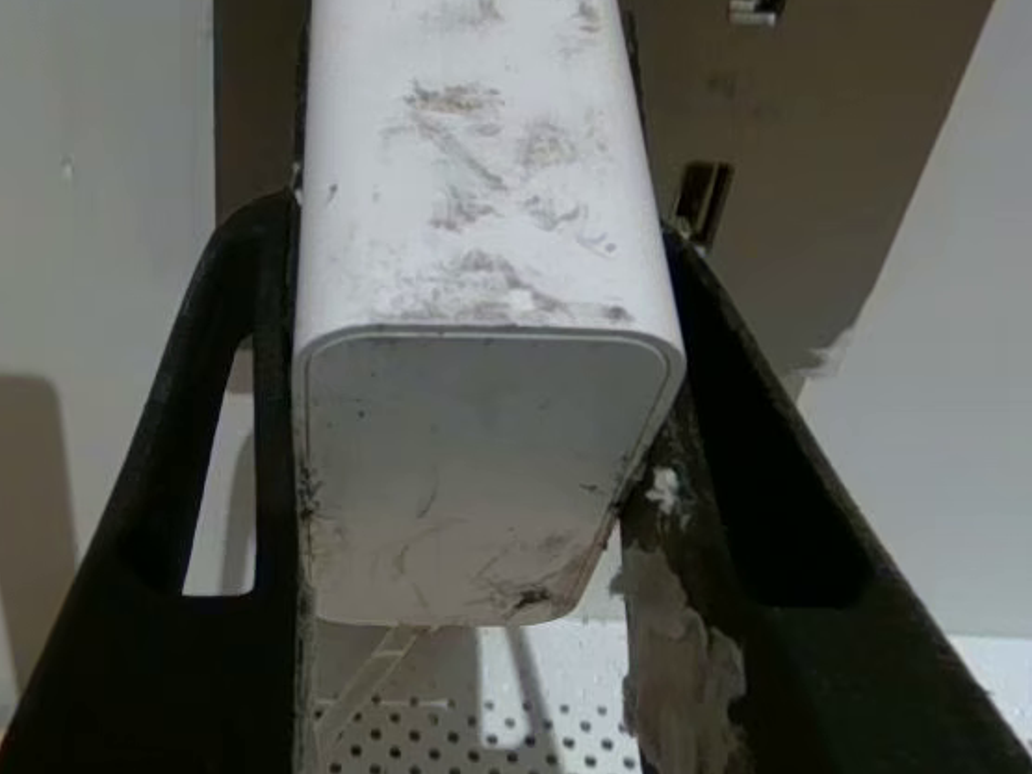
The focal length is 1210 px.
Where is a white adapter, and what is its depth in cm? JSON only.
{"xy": [485, 322], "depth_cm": 9.1}
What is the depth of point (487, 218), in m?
0.096
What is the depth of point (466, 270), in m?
0.094
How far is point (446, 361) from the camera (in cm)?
9.4
